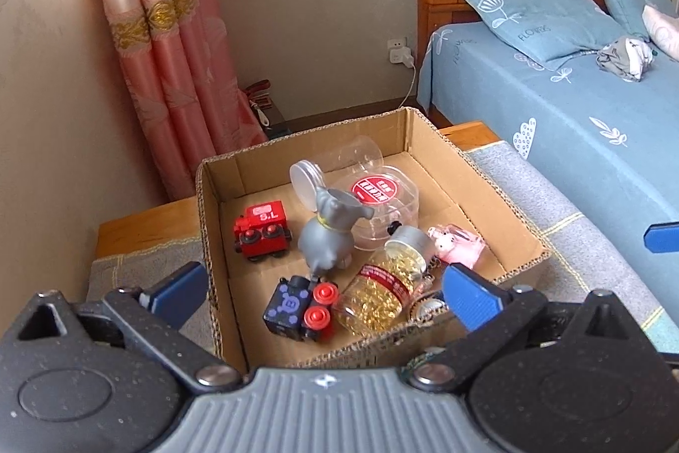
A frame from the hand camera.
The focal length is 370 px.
**Question:** distance from the grey toy cat at (325, 240) to the red toy train at (261, 233), in inches?
**Answer:** about 2.7 inches

**Question:** Give your best guess for how wide the red toy train is. Give it in inches.
**Answer:** about 2.0 inches

**Question:** Which is nearest the camera out of the grey toy cat and the cardboard box?
**Answer:** the grey toy cat

**Question:** From this vantage point, how far off is the red toy train, in inches?
**Answer:** about 13.2 inches

